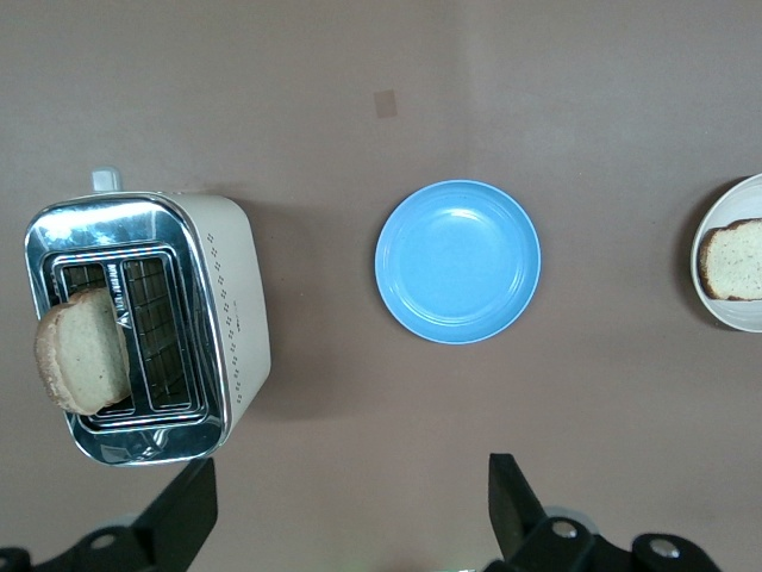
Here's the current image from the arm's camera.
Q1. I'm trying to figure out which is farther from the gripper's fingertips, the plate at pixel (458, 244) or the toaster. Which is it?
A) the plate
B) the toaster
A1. A

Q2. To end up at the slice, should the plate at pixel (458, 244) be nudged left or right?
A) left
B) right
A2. A

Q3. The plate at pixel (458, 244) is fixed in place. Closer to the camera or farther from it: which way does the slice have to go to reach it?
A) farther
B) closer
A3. A

